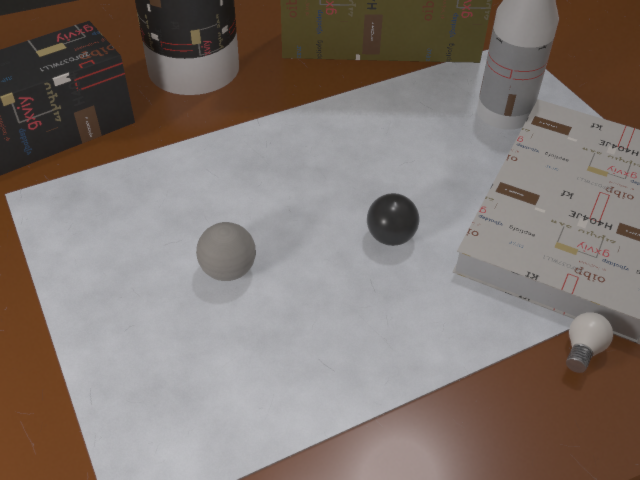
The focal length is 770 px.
Q: Looking at this photo, what's the depth of point x=138, y=339? Roughly is fine. Tell me briefly.
A: About 21 in.
Q: In terms of distance to the camera, which is greater: the bulb at x=587, y=339 or point x=626, y=140? Tell me briefly.
A: My answer is point x=626, y=140.
Q: Taking 10 in as the threshold, is the ball at x=393, y=219 beyond it from the camera? Write 1 for yes and 0 for no.
A: 1
Q: Point x=151, y=36 or point x=570, y=269: which one is farther away from the camera? Tell me briefly.
A: Point x=151, y=36 is deeper.
Q: Estimate depth: point x=498, y=214. Roughly is fine. Tell me briefly.
A: Approximately 23 in.
